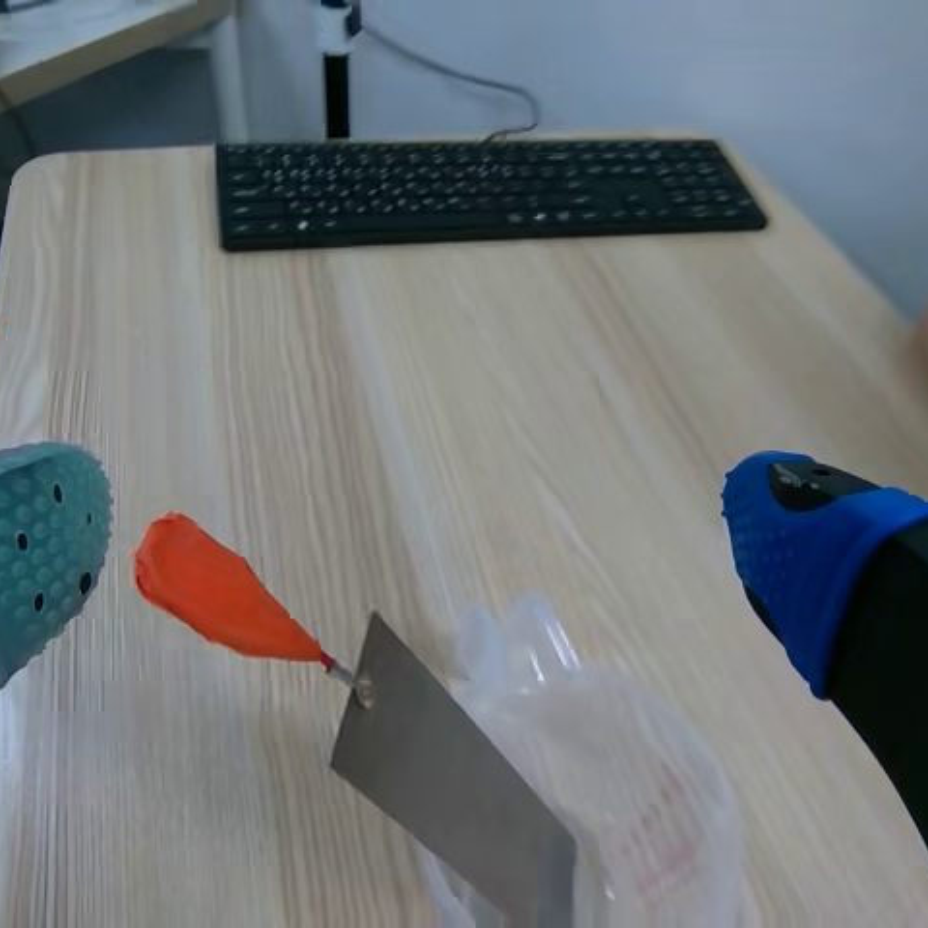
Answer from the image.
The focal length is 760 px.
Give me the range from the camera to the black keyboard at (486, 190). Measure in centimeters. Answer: ~56.3 cm
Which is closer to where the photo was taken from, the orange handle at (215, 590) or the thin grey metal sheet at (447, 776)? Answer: The orange handle
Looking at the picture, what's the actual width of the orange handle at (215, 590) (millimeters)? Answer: ~16 mm
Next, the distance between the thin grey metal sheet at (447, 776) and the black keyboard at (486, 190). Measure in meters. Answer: ~0.455 m
